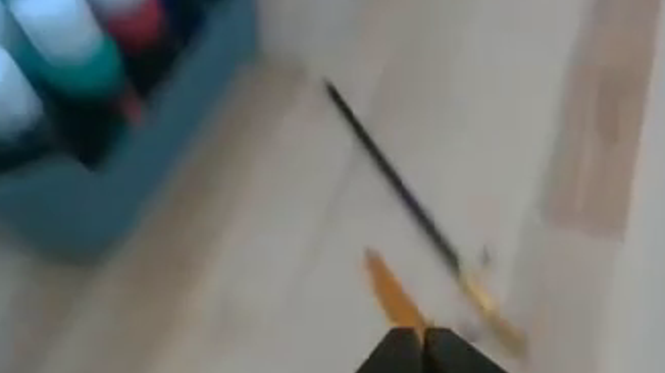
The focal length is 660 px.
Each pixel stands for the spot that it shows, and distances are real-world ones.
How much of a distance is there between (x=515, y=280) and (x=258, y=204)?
0.13 m

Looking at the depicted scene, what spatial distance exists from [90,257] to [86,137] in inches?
2.33

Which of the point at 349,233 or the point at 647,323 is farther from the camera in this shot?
the point at 349,233

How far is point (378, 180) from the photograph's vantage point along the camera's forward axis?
32.5 centimetres

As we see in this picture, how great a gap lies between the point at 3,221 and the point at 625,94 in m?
0.30

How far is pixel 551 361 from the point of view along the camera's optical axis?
0.26m

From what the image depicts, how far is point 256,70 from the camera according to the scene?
0.38 meters

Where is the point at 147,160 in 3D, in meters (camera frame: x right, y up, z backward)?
(-0.084, 0.011, -0.310)

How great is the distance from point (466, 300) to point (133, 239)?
0.16m

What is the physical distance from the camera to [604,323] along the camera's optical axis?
26.6 cm

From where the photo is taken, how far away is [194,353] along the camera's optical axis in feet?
0.93

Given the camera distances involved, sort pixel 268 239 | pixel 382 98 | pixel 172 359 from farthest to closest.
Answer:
pixel 382 98 → pixel 268 239 → pixel 172 359

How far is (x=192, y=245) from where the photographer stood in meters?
0.32

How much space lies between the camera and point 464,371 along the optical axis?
85 mm

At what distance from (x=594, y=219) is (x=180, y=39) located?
21.6 cm

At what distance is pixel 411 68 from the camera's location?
14.43 inches

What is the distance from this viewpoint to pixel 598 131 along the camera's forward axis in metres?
0.33

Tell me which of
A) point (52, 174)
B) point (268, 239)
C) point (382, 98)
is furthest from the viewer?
point (382, 98)

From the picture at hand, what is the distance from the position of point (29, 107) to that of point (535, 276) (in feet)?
0.71

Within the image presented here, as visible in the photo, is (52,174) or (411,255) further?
(411,255)

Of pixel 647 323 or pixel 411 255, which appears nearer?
pixel 647 323

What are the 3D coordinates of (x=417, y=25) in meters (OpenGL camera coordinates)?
(0.049, 0.092, -0.386)

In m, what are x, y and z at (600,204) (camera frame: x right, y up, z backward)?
(0.125, -0.009, -0.300)
